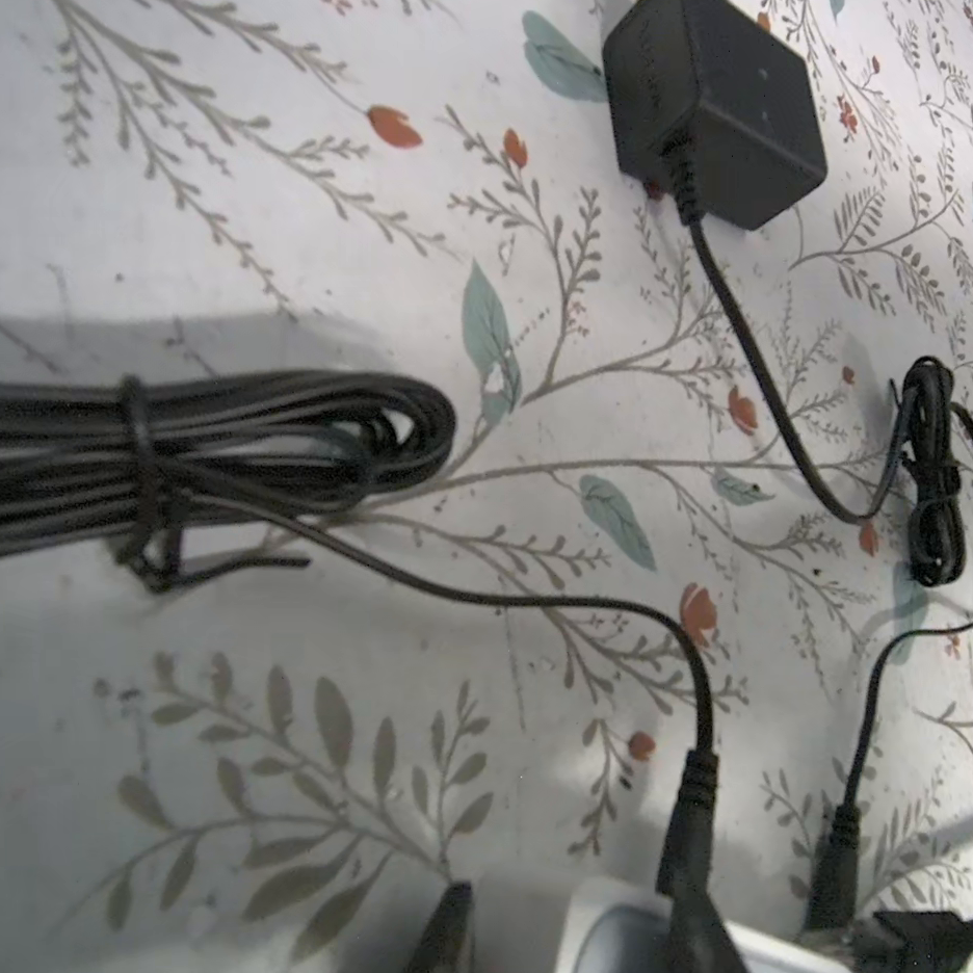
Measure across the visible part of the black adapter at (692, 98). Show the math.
Physical size: about 5.9 cm
Edges: (609, 34), (811, 190)
Size in the image = sqrt((811 - 609)^2 + (190 - 34)^2) = 255 px
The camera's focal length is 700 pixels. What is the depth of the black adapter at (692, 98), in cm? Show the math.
Distance = focal length * physical size / size in the image = 700 * 5.9 / 255 = 16.2 cm
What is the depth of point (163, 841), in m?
0.08
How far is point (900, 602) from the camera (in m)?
0.20
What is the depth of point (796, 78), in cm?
17.4
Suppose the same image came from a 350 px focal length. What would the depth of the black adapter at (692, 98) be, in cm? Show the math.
Distance = focal length * physical size / size in the image = 350 * 5.9 / 255 = 8.1 cm
